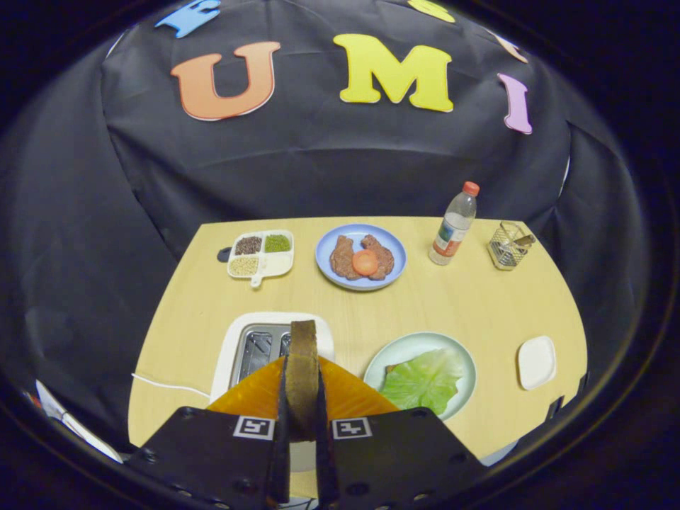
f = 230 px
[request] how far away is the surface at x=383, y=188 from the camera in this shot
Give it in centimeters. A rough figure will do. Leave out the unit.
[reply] 72
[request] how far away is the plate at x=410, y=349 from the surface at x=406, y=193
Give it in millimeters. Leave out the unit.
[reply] 584
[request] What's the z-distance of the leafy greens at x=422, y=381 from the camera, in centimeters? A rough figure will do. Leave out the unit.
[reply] 30
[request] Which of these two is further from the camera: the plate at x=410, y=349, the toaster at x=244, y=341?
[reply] plate
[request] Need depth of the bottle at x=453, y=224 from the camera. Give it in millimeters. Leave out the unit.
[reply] 441
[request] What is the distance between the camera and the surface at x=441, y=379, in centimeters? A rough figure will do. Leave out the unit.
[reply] 30
